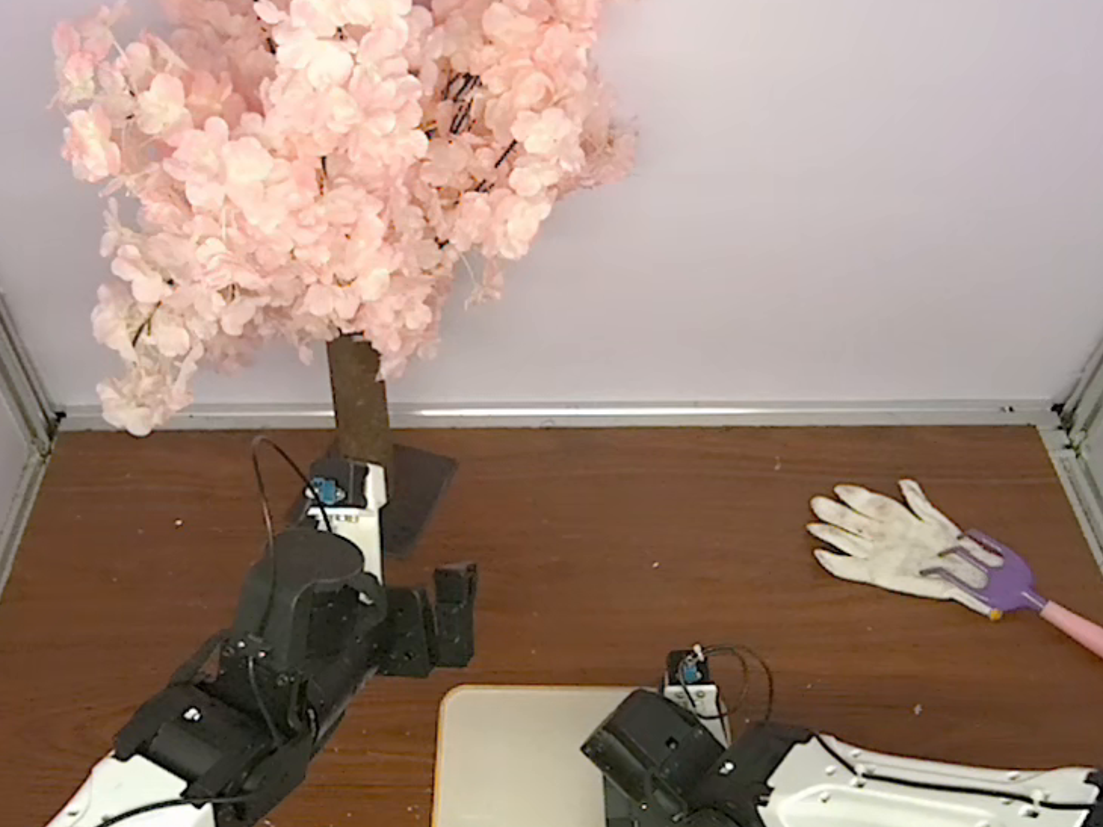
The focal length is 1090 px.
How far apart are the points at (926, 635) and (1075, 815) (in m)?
0.59
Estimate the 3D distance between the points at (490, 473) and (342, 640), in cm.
60.3
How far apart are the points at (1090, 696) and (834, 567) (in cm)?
25.4
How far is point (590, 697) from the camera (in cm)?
100.0
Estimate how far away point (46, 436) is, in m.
1.27
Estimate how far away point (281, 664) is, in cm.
58.3
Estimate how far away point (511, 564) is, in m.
1.12
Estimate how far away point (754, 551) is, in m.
1.11
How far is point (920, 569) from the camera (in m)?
1.10
